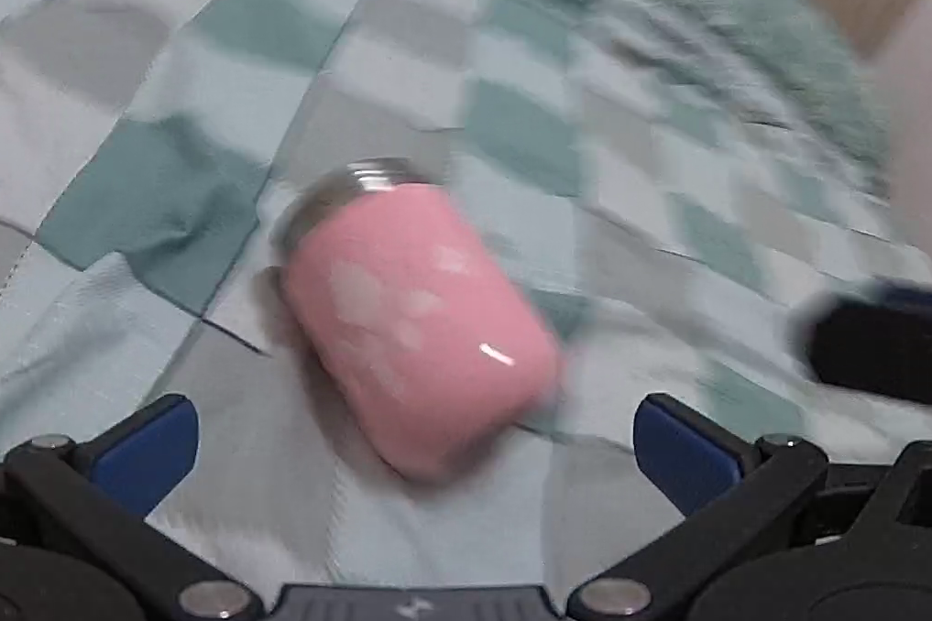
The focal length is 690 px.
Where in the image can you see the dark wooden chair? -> I don't see a dark wooden chair.
